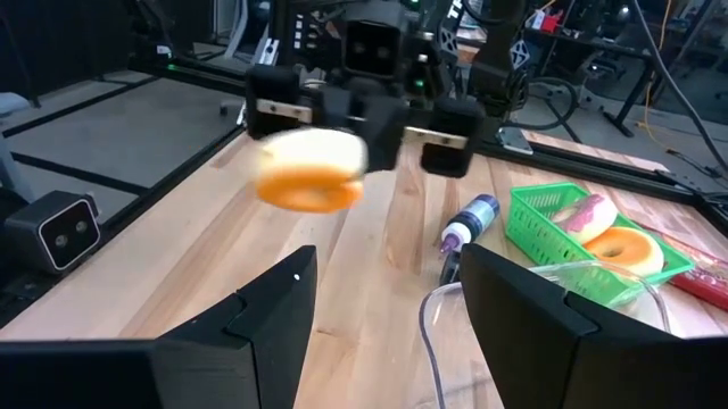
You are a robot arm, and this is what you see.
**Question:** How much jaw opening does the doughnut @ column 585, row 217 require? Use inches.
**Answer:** 2

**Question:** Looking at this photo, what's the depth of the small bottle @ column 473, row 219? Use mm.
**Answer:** 398

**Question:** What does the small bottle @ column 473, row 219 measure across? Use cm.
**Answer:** 3

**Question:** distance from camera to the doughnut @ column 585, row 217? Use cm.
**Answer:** 36

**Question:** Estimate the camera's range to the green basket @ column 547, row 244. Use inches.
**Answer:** 15

